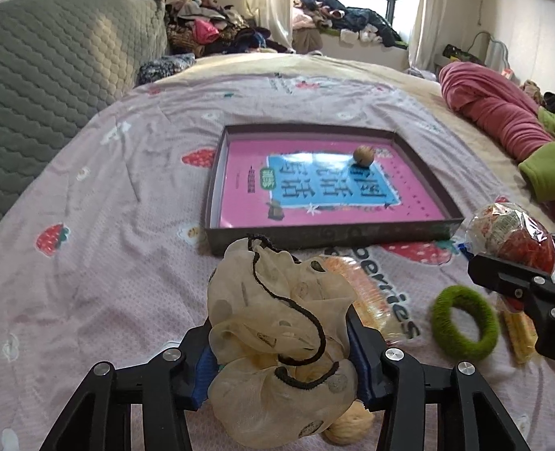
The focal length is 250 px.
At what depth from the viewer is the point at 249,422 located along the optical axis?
6.3cm

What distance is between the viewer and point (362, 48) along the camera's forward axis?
7.063 feet

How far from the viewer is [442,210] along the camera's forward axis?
290 mm

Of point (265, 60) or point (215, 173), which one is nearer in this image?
point (215, 173)

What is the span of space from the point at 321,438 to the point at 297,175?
0.30 m

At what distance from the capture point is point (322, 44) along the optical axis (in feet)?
7.01

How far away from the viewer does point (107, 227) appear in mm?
253

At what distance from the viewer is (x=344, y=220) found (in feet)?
0.91

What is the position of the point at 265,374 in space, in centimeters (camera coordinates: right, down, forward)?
(-0.4, 5.0, 7.4)

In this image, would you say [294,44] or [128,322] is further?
[294,44]

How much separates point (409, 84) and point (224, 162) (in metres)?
1.11

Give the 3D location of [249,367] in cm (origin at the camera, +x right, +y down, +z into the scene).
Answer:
(-1.1, 5.0, 7.9)

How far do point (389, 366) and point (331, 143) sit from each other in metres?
0.39

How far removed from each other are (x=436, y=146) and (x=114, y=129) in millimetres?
700

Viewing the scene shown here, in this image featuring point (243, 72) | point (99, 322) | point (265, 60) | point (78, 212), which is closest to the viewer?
point (99, 322)

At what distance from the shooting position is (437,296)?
7.97 inches

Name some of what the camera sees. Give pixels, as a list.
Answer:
- ball (509,231)
- beige mesh pouch (278,328)
- pink blanket (501,113)

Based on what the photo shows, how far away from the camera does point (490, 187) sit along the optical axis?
352 mm
